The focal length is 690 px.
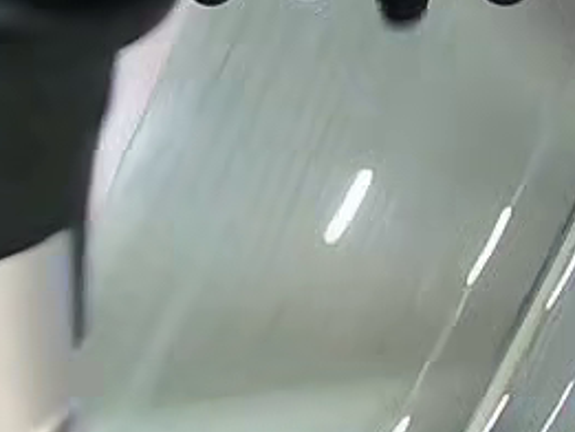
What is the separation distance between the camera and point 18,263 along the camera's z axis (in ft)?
0.248

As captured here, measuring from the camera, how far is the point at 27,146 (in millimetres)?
69

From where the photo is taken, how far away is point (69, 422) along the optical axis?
12.0 centimetres

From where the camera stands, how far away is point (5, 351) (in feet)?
0.274

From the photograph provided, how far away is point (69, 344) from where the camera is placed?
0.341 feet

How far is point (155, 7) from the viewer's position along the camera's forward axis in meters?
0.070
